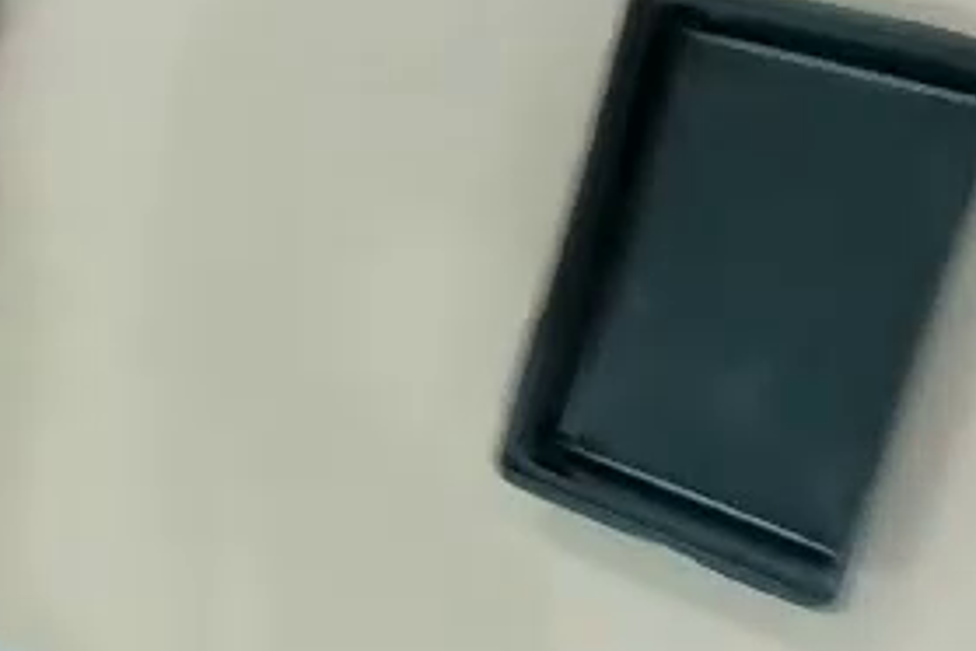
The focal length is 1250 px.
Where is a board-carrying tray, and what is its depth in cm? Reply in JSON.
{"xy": [788, 148], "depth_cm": 41.9}
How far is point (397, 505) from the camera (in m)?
0.518
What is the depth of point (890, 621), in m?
0.413
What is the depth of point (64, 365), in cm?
62.2
